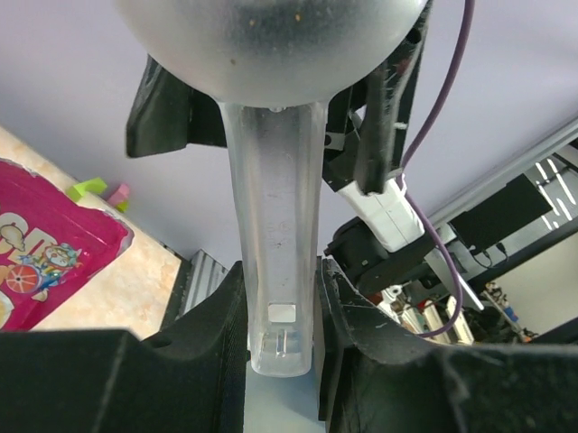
In this photo, of the spot at (23, 159) and the spot at (219, 177), the more distant one is the spot at (219, 177).
In this photo, of the spot at (530, 199) and the spot at (137, 167), the more distant one is the spot at (530, 199).
In this photo, of the spot at (8, 122) and the spot at (430, 173), the more distant one is the spot at (430, 173).
Seen from the camera, the spot at (165, 183) lies at a depth of thirty-three inches.
Taking depth into account, the spot at (430, 173) and the spot at (23, 159) are thirty-one inches apart.
